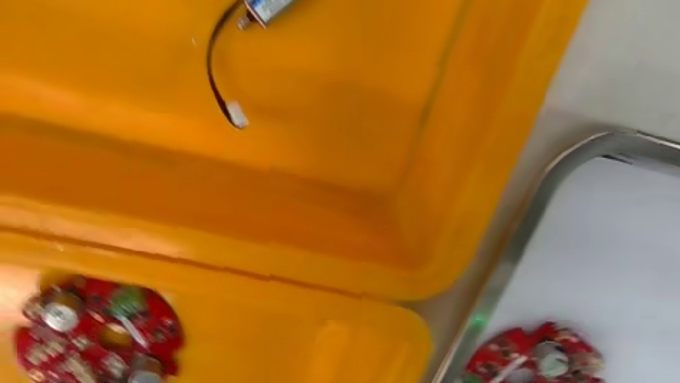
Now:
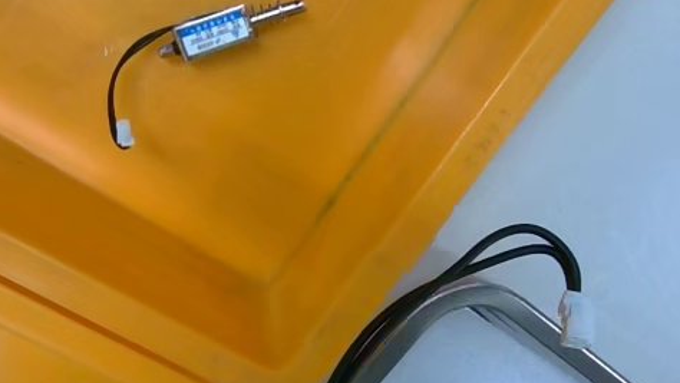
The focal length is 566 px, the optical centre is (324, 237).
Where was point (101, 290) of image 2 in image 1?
[263, 250]
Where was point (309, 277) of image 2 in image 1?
[428, 183]
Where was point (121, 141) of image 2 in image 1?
[236, 121]
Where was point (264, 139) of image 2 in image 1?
[352, 70]
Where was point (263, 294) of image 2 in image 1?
[391, 206]
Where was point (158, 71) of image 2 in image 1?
[242, 44]
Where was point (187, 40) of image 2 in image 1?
[259, 9]
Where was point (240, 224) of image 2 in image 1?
[353, 151]
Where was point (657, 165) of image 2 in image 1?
out of view
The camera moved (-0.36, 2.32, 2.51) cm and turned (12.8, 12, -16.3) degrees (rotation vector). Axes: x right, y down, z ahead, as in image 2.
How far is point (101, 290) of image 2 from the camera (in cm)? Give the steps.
Match in image 1: (263, 250)
Lens distortion: small
Corrected for the turn = (263, 250) rotated by (-12.8, -12, 16.3) degrees = (116, 345)
Shift in y = 345 − 290 = 55 px
Pixels from centre = 345 − 237 = 108 px
Depth = (focal length × move down − pixels from centre × move ahead) / shift = (566 × 2.32 − 108 × 2.51) / 55 = (1313.12 − 271.08) / 55 = 1042.04 / 55 = 18.9 cm
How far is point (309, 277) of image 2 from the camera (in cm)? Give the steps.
Match in image 1: (428, 183)
Lens distortion: small
Corrected for the turn = (428, 183) rotated by (-12.8, -12, 16.3) degrees = (303, 323)
Shift in y = 323 − 277 = 46 px
Pixels from centre = 323 − 237 = 86 px
Depth = (focal length × move down − pixels from centre × move ahead) / shift = (566 × 2.32 − 86 × 2.51) / 46 = (1313.12 − 215.86) / 46 = 1097.26 / 46 = 23.9 cm
